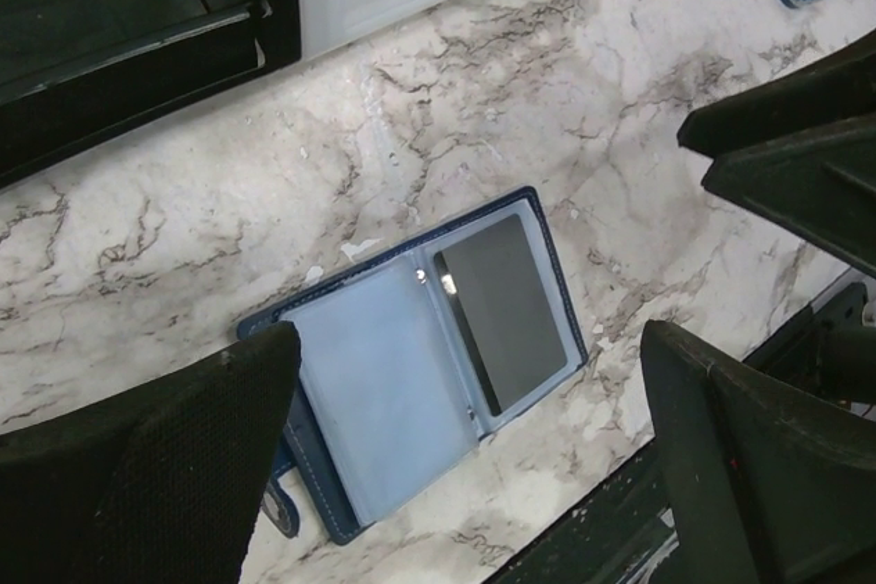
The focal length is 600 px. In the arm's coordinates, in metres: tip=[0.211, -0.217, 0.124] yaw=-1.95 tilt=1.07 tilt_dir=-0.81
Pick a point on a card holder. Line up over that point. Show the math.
Card holder: at (442, 341)
Going straight down, the gripper lands at: (314, 317)
Error right in the image ≈ 0.059 m
Error up in the image ≈ -0.013 m
Image right, in the arm's axes = (cos(yaw), sin(yaw)) = (cos(-1.95), sin(-1.95)) = (-0.370, -0.929)
Image up, in the arm's axes = (-sin(yaw), cos(yaw)) = (0.929, -0.370)
Move = error right × image right + error up × image up = 0.059 × (-0.370, -0.929) + (-0.013) × (0.929, -0.370) = (-0.034, -0.050) m
New position = tip + move = (0.211, -0.217) + (-0.034, -0.050) = (0.177, -0.267) m
Distance to move = √((-0.034)² + (-0.050)²) = 0.060 m
Lined up to begin with (within 0.02 m)? 0.060 ≥ 0.02, so no
